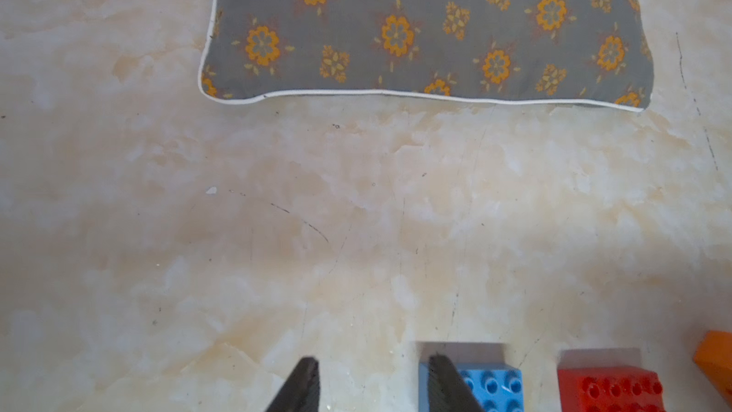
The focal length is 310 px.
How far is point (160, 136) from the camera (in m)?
0.220
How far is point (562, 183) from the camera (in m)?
0.263
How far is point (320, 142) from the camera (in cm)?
23.7
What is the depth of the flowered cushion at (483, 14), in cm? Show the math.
Real size ≈ 32.9 cm
Edges: (215, 9), (639, 17)
Apparent size = √((639 − 215)² + (17 − 9)²) = 424 px
Depth = focal length × real size / apparent size = 310 × 32.9 / 424 = 24.1 cm
